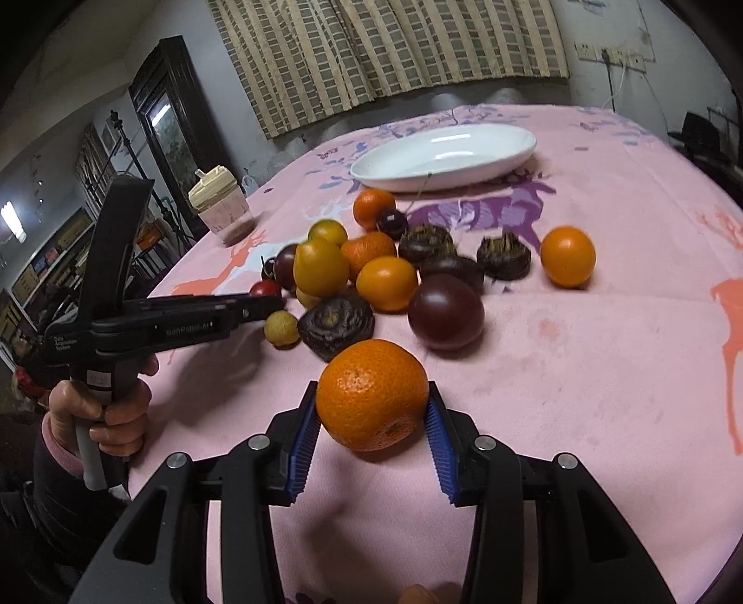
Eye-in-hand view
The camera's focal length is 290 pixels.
**Going to the small orange at (372,390) after the jar at (220,204), would the gripper head left or right?**
right

**If the small orange at (372,390) drifted to the left in the image, would it gain clearance from the jar at (220,204)?**
no

**In a depth image where larger numbers mean farther from the camera, which would have the smaller value, the small orange at (372,390) or the jar at (220,204)?**
the small orange

**To bring the camera into contact with one of the small orange at (372,390) or the jar at (220,204), which needs less travel?**
the small orange

